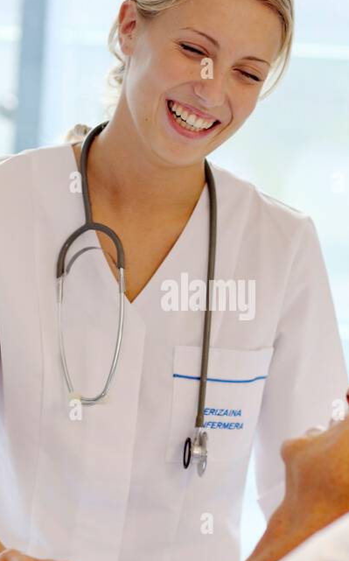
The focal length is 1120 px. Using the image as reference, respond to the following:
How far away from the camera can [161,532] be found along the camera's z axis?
1.65 m

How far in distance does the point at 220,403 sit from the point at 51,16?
5.04 feet

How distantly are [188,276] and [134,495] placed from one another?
34 cm

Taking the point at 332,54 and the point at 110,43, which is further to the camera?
the point at 332,54

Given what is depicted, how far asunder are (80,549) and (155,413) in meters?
0.23

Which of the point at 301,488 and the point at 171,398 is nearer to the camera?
the point at 301,488

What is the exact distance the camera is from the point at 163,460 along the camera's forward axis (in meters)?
1.64

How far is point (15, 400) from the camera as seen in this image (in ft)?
5.43

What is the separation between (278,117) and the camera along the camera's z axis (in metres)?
2.84

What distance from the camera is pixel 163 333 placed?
1.66 meters

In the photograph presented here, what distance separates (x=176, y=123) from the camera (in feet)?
5.36

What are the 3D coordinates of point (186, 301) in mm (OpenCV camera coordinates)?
(19, 32, 1685)

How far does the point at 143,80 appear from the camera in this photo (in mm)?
1644

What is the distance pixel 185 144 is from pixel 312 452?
60 cm

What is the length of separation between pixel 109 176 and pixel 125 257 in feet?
0.43

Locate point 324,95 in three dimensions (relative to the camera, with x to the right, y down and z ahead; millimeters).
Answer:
(378, -465, 2832)

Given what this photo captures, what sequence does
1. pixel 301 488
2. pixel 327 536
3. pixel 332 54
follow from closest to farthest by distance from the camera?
1. pixel 327 536
2. pixel 301 488
3. pixel 332 54

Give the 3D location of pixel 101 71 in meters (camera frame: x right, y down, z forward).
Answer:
(-0.19, -0.54, 2.92)

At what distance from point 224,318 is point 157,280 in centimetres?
12

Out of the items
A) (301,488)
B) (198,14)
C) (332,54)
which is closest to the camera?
(301,488)

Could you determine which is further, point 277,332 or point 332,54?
point 332,54

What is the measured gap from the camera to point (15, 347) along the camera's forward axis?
1640 millimetres

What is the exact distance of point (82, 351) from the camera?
164 cm
